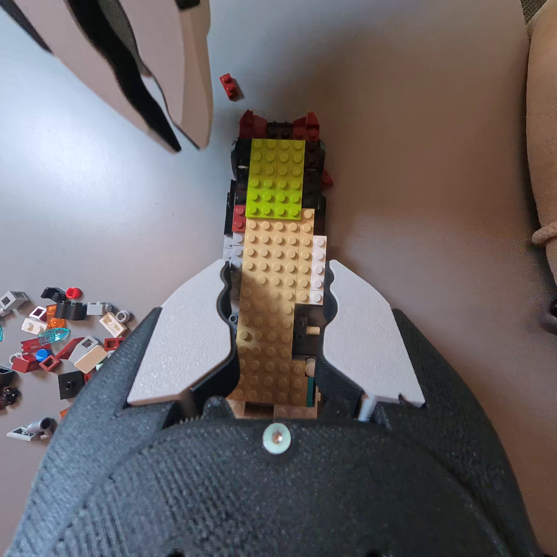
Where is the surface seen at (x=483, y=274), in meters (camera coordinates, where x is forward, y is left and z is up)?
(0.150, -0.131, 0.003)

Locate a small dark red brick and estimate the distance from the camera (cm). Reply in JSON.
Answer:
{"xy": [230, 87], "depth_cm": 16.4}

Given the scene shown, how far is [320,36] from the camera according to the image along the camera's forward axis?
6.68 inches

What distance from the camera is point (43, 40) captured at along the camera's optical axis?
96 mm

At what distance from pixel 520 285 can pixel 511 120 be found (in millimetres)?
111

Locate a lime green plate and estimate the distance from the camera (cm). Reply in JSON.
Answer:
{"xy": [276, 177], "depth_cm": 13.8}

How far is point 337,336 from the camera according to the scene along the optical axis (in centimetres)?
7.9

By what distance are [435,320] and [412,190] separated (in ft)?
0.285

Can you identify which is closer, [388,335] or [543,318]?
[388,335]

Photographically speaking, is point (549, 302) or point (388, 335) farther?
point (549, 302)

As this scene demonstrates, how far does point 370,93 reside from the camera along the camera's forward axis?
164 millimetres

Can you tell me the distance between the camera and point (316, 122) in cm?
14.2

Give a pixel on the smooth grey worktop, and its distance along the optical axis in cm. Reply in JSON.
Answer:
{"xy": [90, 186], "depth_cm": 16.8}

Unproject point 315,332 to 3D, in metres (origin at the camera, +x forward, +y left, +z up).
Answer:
(0.139, -0.022, -0.032)

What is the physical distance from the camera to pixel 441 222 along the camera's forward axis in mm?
154

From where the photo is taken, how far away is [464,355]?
14.6cm

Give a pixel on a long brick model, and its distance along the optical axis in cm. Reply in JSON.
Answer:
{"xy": [277, 256], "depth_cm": 13.6}

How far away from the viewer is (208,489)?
0.043 m

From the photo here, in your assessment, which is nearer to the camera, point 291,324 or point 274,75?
point 291,324

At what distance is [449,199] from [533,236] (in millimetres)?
50

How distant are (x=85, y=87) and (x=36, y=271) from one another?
0.140 m
